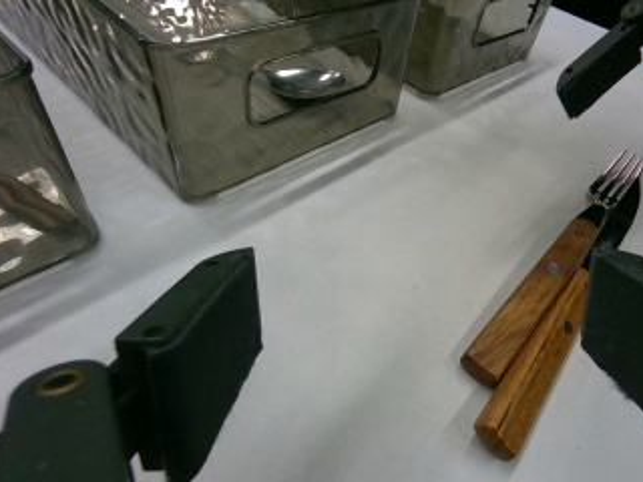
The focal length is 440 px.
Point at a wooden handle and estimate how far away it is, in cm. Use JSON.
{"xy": [505, 424], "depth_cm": 14.1}
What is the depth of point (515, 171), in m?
0.267
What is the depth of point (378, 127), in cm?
27.6
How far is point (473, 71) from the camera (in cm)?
32.9
